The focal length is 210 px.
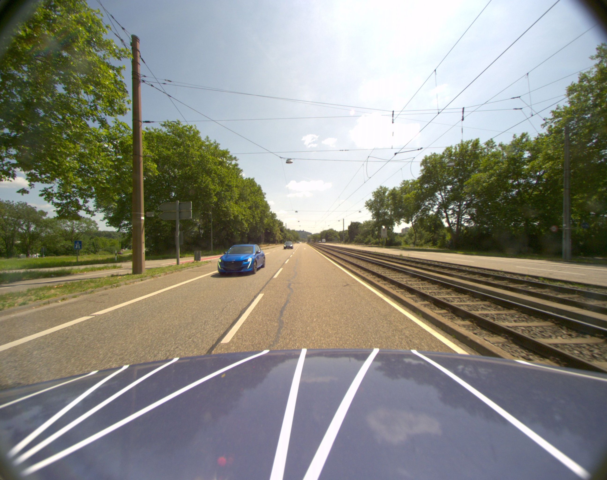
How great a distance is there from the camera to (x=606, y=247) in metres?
20.9

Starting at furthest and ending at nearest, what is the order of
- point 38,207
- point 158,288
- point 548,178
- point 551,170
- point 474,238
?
point 38,207 > point 474,238 > point 548,178 > point 551,170 > point 158,288

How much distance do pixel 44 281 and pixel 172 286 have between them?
21.5 feet

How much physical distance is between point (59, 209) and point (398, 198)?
54428 millimetres

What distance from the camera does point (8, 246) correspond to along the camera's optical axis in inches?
2346

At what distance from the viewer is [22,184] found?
23.7 feet

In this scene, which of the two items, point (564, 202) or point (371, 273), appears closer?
point (371, 273)

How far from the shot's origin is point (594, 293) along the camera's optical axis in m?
6.38

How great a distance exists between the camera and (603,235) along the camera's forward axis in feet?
70.0

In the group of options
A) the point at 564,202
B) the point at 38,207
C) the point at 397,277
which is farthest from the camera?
the point at 38,207

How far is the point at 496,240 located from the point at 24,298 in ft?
147

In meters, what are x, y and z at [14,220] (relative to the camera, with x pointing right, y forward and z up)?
(-77.55, 57.05, 5.73)

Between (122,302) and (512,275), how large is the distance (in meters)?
15.6

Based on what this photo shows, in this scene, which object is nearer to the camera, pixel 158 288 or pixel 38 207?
pixel 158 288

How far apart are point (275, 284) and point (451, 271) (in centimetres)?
936

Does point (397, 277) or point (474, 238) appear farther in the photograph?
point (474, 238)

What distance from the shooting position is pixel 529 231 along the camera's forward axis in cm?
2452

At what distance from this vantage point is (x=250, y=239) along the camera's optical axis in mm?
58612

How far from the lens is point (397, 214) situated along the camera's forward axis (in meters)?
48.5

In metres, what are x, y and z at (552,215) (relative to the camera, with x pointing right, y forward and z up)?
(29.28, 25.22, 3.20)

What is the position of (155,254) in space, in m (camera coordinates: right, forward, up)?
(-20.09, 28.72, -1.61)

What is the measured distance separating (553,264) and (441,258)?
7.21 meters

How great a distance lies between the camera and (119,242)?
1093 inches
